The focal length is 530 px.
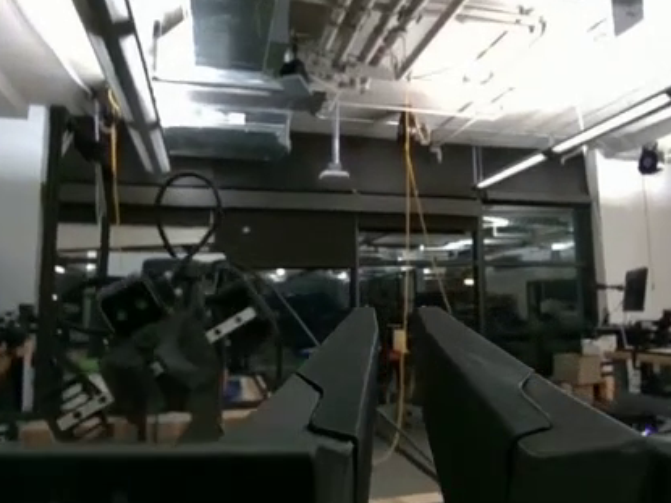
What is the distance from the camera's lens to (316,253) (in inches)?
204.28

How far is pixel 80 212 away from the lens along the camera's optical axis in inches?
181.89

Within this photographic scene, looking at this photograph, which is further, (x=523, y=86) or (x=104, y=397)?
(x=523, y=86)

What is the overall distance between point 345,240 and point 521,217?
1.864 metres

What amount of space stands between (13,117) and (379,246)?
323.8cm

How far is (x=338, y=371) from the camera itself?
7.5 cm

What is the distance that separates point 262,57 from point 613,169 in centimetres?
362.9

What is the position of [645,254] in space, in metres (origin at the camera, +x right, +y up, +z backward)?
(2.943, -0.030, -4.843)

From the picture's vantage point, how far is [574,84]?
4155 millimetres

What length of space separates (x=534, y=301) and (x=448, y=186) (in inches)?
57.18

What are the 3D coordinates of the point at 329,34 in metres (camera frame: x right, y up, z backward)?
(-0.042, 1.501, -3.630)

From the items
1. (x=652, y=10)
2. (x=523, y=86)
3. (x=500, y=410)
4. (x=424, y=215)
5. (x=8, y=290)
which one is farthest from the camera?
(x=424, y=215)

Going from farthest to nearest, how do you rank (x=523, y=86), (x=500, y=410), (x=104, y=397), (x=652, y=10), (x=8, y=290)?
1. (x=523, y=86)
2. (x=8, y=290)
3. (x=652, y=10)
4. (x=104, y=397)
5. (x=500, y=410)

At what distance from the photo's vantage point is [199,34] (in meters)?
3.184

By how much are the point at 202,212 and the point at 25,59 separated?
1.997 meters

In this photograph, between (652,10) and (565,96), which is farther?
(565,96)

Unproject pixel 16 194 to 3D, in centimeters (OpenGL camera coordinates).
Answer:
(-228.1, 40.7, -385.3)

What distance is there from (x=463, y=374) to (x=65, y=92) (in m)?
4.728

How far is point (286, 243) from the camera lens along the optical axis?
5179 mm

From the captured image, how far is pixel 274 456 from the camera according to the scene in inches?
1.40

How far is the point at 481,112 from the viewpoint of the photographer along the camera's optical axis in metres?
4.676

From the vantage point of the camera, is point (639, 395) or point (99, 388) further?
point (639, 395)

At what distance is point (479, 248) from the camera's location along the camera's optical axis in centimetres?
531.6
